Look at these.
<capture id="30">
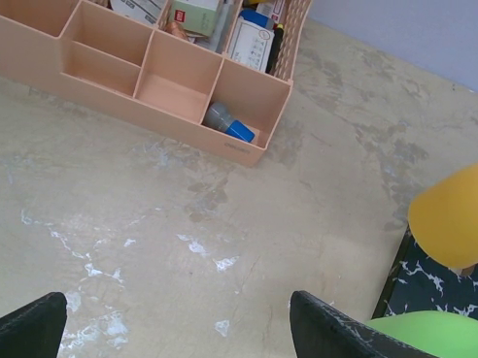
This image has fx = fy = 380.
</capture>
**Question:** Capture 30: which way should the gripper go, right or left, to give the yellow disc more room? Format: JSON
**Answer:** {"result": "left"}

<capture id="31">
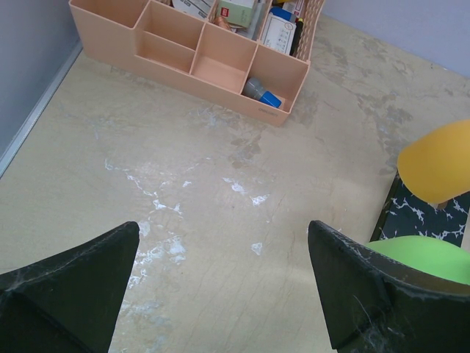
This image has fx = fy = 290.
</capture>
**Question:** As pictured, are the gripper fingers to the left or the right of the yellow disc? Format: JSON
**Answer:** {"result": "left"}

